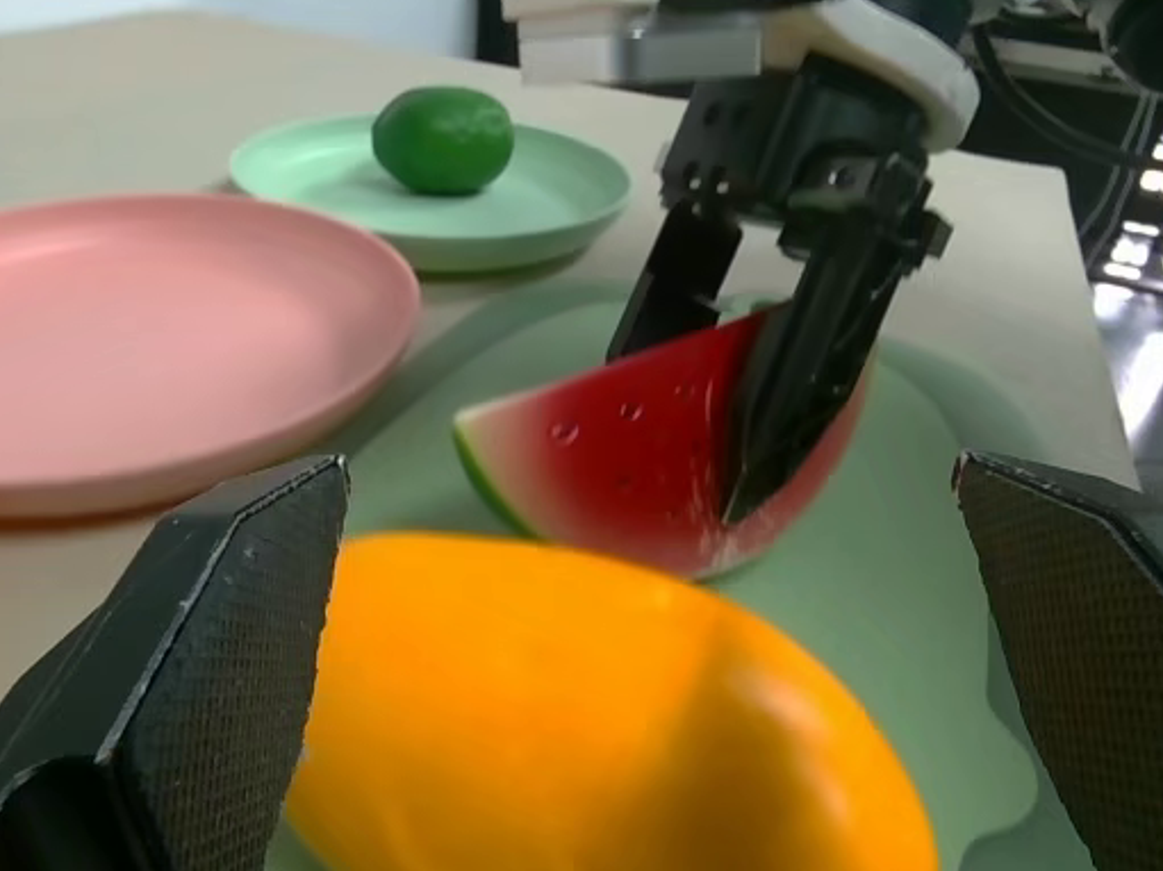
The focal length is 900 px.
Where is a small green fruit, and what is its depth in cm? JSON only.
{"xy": [442, 139], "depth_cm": 43.9}
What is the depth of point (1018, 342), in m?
0.370
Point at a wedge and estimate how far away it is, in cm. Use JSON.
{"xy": [654, 453], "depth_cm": 20.6}
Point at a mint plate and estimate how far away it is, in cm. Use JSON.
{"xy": [433, 208], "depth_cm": 45.0}
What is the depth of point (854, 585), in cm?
22.7
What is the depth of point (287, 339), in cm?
31.3
